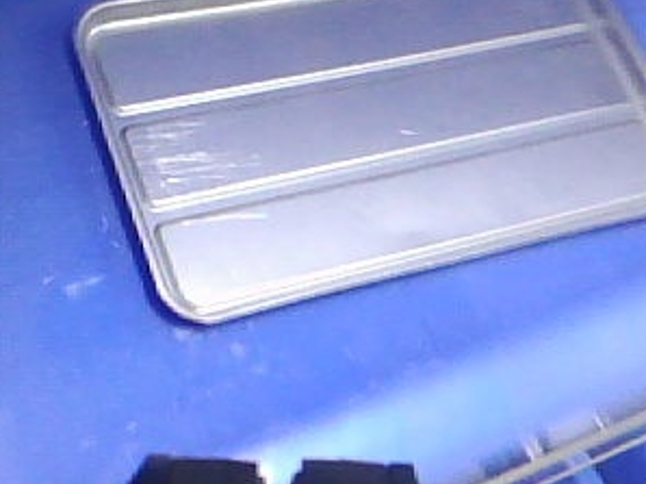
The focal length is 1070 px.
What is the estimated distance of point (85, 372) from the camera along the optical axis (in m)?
0.368

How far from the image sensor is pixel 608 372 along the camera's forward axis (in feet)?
0.769

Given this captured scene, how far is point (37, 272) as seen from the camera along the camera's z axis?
383 millimetres

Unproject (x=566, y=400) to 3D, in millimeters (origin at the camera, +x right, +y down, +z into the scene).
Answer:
(51, 34, 230)

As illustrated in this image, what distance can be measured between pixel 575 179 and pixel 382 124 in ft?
0.272

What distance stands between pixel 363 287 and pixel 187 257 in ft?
0.224

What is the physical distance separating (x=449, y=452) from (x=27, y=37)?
0.287 meters

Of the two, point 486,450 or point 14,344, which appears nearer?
point 486,450

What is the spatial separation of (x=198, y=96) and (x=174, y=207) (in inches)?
2.10

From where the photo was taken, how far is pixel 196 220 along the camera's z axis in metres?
0.407

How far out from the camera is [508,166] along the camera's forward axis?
1.486 feet

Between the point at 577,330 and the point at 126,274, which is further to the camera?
the point at 126,274

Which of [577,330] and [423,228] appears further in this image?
[423,228]

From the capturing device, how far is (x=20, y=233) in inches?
15.29

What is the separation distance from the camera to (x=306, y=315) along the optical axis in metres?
0.400

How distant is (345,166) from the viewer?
437 mm

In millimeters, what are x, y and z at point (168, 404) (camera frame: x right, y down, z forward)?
(-54, 57, 369)

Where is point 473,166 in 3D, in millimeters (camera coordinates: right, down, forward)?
(62, -31, 450)

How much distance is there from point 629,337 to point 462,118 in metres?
0.235

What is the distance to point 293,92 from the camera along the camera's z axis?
17.64 inches

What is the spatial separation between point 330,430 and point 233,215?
211 mm

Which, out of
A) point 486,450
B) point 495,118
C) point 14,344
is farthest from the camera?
point 495,118

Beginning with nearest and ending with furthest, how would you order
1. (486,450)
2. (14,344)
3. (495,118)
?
(486,450)
(14,344)
(495,118)
